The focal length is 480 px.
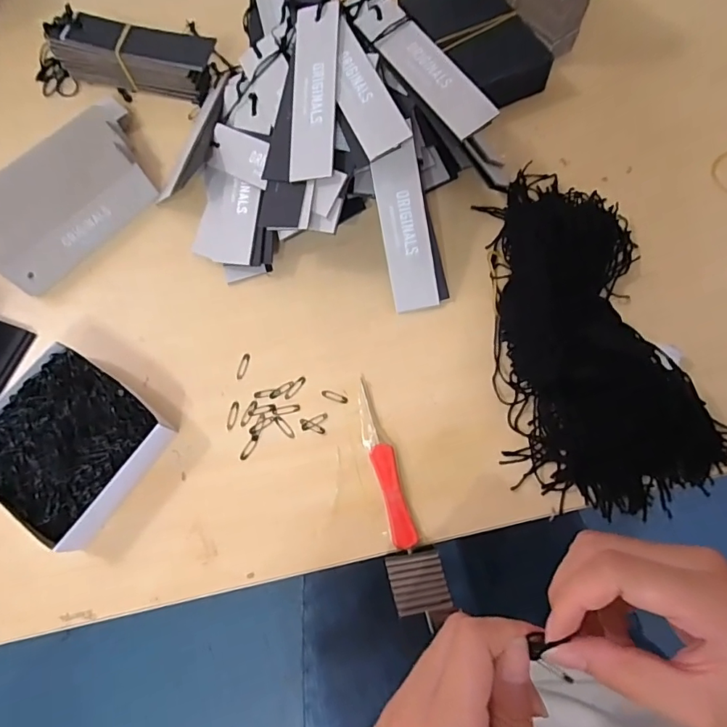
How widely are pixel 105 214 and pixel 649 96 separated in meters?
0.46

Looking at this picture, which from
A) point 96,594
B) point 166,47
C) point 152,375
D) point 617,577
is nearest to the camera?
point 617,577

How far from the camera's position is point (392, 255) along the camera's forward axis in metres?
0.34

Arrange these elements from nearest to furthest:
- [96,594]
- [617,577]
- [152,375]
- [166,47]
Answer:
[617,577]
[96,594]
[152,375]
[166,47]

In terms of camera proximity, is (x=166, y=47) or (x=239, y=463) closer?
(x=239, y=463)

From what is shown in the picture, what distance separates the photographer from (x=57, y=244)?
0.37 m

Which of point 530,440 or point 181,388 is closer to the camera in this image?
point 530,440

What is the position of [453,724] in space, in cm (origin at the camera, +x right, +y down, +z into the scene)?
(3.4, 13.5, 17.9)

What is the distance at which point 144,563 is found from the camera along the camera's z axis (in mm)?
306

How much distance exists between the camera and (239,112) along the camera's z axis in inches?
14.54

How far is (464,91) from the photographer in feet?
1.05

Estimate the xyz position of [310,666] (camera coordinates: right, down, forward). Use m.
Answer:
(-0.051, 0.291, 0.461)

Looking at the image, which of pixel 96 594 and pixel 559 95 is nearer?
pixel 96 594

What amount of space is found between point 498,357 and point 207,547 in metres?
0.23

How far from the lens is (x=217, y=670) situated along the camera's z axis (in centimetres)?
91.6

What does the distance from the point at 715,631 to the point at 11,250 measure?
467 millimetres

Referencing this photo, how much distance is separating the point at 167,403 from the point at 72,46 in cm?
32.2

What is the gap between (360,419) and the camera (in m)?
0.33

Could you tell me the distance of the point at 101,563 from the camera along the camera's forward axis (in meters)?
0.31

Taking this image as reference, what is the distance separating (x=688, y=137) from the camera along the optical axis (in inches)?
15.37

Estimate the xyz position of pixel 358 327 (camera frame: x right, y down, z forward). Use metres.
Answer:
(-0.004, -0.026, 0.349)

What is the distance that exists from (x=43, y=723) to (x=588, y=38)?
52.03 inches

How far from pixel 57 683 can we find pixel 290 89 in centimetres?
109.3
